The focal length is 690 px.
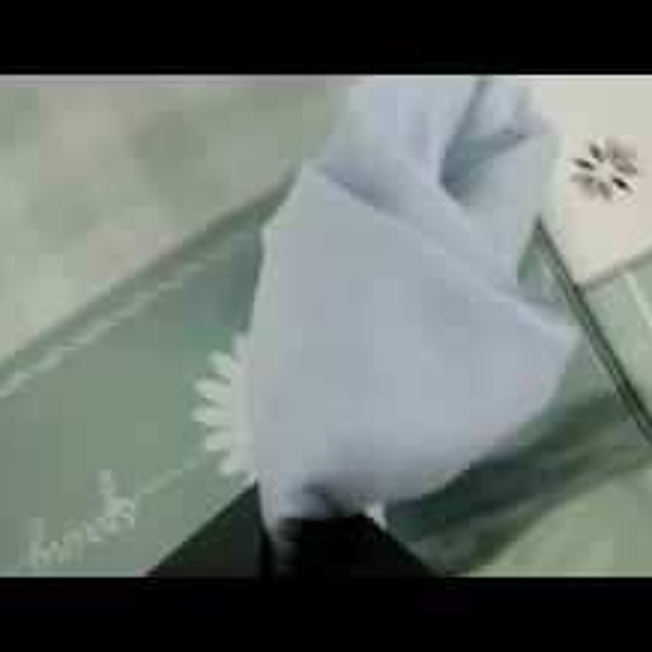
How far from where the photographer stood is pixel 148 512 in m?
0.46

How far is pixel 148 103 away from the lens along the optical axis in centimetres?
44.1

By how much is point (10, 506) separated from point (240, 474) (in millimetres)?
172

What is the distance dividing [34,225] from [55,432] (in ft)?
0.47

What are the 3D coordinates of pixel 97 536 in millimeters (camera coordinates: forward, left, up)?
(467, 161, -148)

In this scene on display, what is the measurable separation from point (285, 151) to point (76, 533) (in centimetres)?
29.9

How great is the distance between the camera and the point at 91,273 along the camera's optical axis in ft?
1.49

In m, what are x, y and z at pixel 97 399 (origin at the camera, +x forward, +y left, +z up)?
(0.459, 0.157, -0.050)

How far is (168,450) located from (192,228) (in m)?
0.15

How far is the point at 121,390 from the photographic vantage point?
45.7 centimetres

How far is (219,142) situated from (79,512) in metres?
0.27

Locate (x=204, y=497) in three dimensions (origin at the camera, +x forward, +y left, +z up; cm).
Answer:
(45.6, 8.2, -11.7)

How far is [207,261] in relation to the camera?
17.43 inches

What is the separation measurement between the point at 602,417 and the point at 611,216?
11.9 centimetres

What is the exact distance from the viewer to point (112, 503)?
1.520 ft

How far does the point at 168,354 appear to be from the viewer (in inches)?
17.75

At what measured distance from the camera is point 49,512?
0.47 meters

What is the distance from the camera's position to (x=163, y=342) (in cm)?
45.1
